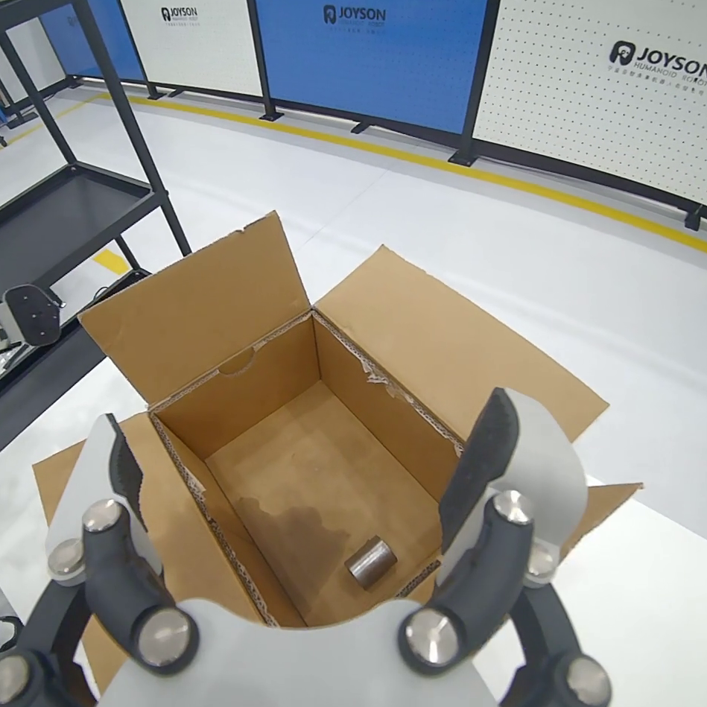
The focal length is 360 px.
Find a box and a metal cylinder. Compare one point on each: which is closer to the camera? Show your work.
Box: at (237, 399), depth ≈ 47.2 cm
Metal cylinder: at (370, 563), depth ≈ 39.8 cm
Compare the depths: 39.8 < 47.2
Closer to the camera: metal cylinder
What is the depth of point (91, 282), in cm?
167.0
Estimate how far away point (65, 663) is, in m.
0.070
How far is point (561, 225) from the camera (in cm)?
168.3
